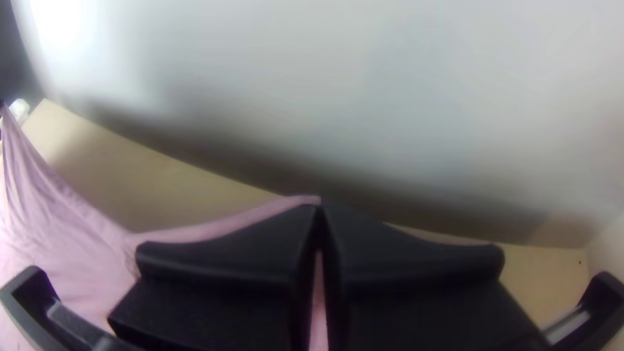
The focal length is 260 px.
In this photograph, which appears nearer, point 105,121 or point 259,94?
point 259,94

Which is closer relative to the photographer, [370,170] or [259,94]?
[259,94]

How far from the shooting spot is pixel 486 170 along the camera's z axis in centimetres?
29.6

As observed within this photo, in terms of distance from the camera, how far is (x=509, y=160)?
272 mm

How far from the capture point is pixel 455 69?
215mm

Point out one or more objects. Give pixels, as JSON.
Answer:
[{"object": "cloth", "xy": [76, 238]}]

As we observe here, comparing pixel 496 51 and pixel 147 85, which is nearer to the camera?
pixel 496 51

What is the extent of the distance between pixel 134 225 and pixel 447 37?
0.387 meters

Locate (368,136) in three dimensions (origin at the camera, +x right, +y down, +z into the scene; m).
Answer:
(0.069, -0.047, 0.317)

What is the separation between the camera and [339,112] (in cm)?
30.1

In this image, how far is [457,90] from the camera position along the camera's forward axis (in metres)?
0.231

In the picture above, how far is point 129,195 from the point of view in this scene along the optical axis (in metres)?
0.276

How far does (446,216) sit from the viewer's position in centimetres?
39.1

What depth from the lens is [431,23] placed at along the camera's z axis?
0.190 meters

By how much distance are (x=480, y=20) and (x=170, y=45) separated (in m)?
0.379

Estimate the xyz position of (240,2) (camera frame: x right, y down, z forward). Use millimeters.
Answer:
(-78, -179, 225)

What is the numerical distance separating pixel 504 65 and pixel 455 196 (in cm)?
21.5

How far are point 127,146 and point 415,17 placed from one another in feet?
1.345
